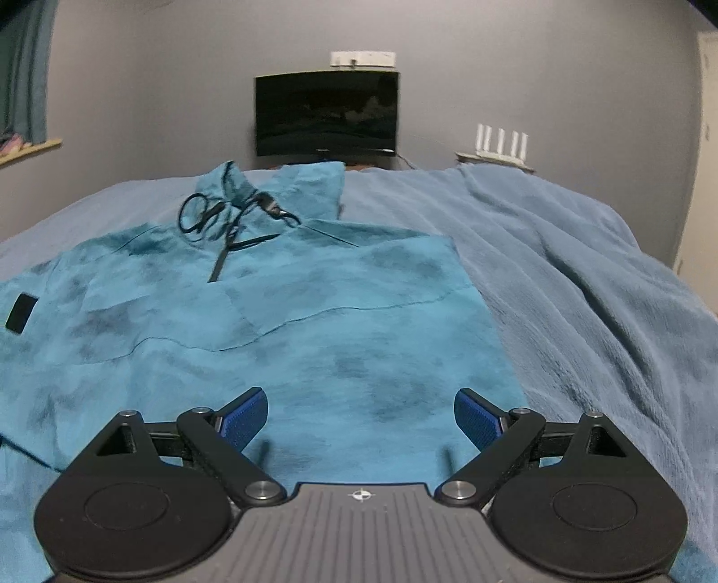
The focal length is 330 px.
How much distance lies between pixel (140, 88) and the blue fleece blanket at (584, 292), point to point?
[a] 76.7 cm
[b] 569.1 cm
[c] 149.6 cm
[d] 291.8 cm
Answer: [d]
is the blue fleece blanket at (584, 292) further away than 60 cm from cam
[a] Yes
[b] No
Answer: [b]
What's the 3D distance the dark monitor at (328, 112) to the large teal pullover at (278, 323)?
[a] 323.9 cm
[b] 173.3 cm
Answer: [b]
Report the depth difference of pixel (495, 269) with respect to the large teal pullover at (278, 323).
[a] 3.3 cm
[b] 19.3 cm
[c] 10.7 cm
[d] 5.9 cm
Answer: [c]
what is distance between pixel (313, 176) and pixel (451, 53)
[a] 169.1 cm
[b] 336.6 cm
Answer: [a]
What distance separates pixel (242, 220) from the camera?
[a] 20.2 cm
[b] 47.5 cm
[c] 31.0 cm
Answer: [b]
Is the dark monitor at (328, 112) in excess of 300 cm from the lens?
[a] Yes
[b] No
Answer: [b]
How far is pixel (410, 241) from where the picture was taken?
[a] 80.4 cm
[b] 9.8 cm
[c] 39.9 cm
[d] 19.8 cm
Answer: [c]
